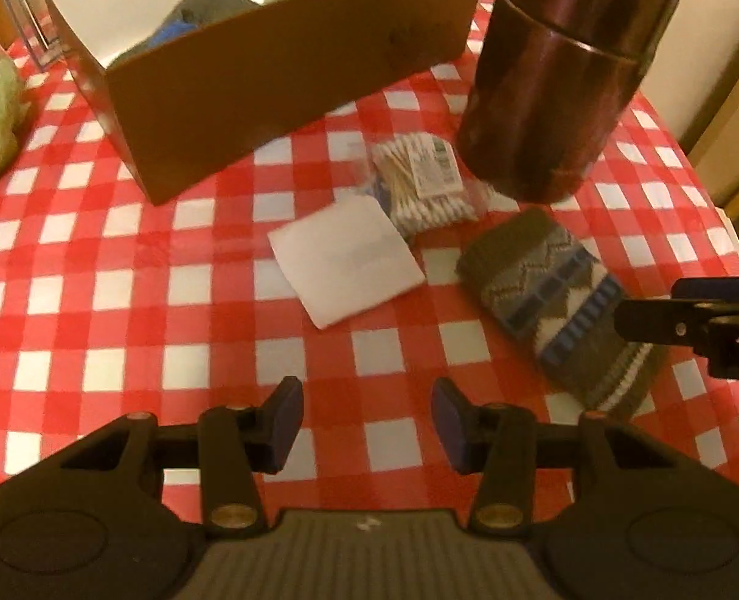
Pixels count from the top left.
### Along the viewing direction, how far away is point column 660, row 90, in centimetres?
71.4 cm

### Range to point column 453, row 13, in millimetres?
344 mm

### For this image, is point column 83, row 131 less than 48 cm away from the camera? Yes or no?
Yes

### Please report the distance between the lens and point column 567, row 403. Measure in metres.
0.243 m

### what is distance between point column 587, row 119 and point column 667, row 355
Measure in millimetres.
163 mm

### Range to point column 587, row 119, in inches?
9.6 in

